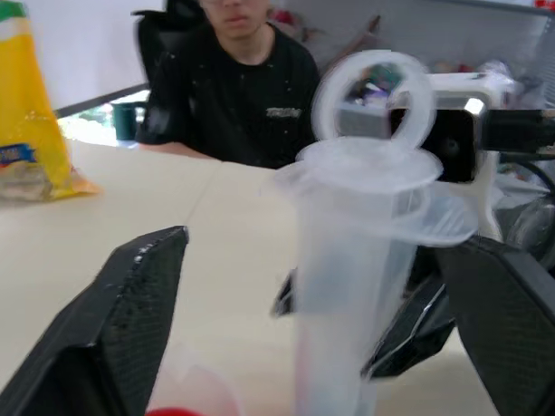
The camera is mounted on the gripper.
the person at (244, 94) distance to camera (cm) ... 90
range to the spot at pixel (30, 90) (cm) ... 41
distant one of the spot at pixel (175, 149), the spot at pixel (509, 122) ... spot at pixel (175, 149)
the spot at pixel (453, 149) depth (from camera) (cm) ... 15
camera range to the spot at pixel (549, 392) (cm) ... 6
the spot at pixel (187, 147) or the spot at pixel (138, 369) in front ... spot at pixel (138, 369)
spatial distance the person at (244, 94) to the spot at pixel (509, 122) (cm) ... 82
